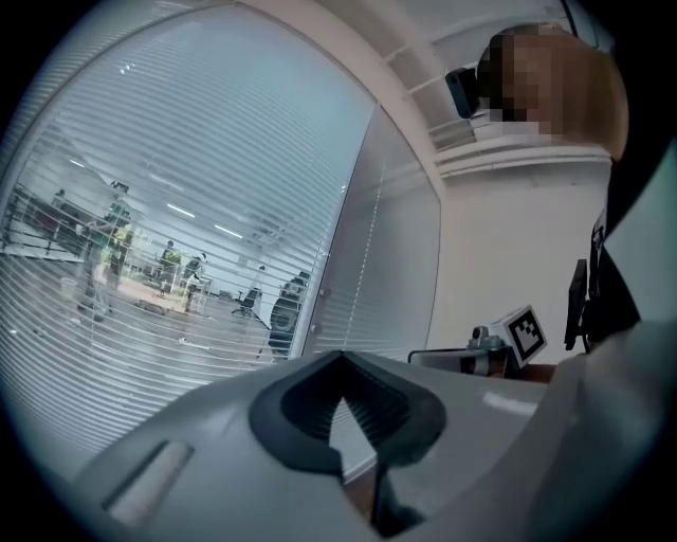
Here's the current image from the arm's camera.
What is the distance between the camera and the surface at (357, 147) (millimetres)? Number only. 594
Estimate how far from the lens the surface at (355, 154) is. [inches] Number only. 23.1
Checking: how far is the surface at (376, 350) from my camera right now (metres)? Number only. 0.657
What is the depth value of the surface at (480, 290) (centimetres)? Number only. 101.8
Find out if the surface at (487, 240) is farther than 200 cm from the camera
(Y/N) N
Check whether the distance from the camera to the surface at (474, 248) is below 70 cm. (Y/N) N
